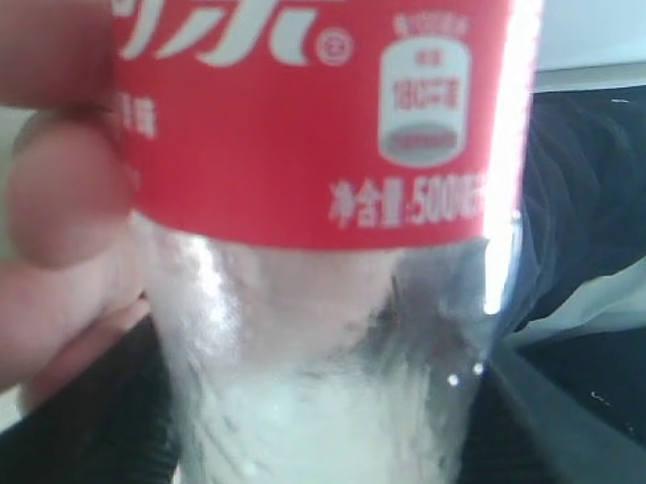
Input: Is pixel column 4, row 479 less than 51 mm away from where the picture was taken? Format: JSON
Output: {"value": false}
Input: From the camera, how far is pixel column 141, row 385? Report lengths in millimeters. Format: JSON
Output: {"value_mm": 91}
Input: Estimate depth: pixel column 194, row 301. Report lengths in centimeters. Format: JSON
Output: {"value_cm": 8.0}
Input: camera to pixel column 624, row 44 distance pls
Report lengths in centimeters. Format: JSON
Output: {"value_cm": 86.3}
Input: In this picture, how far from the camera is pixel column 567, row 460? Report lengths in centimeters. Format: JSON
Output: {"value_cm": 7.5}
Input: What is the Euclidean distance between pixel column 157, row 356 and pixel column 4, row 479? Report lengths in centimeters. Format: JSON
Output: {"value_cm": 3.2}
